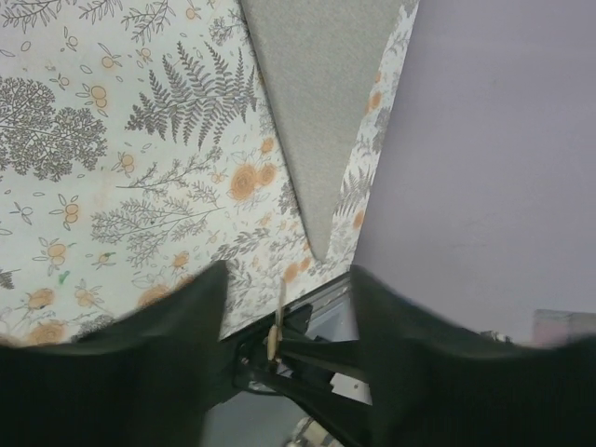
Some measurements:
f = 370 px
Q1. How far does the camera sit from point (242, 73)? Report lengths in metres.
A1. ~0.384m

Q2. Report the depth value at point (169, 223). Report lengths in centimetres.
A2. ~38.0cm

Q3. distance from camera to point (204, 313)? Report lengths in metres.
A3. ~0.110m

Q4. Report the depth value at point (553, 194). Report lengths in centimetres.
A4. ~60.0cm

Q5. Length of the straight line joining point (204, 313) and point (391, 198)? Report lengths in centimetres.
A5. ~70.7cm

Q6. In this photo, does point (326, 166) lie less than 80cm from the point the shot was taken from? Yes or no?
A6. yes

